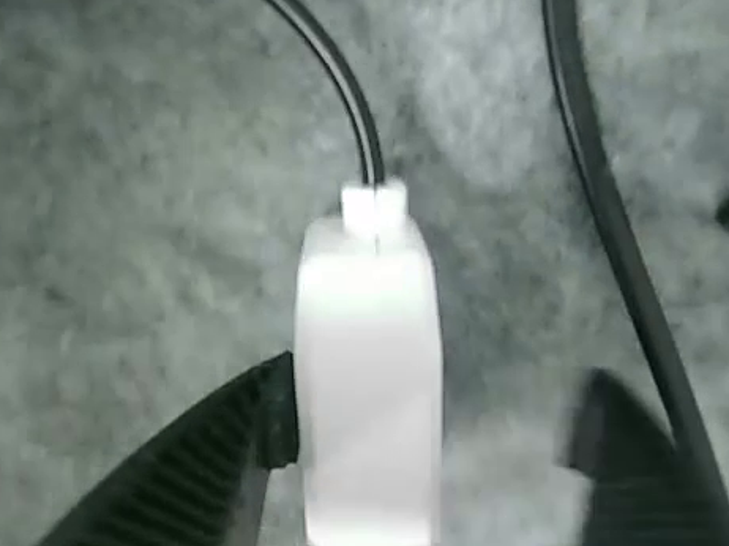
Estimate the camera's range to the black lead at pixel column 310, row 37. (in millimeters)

The depth is 101 millimeters.

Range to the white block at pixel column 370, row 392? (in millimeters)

The white block at pixel column 370, row 392 sits about 102 millimeters away.

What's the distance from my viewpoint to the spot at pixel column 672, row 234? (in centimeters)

It's about 11.8 centimeters away.

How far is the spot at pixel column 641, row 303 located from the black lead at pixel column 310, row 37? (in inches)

Best guess: 2.6 inches.

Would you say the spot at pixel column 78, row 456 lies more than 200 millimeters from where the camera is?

No

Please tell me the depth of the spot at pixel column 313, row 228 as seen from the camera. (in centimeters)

It's roughly 11.2 centimeters from the lens.

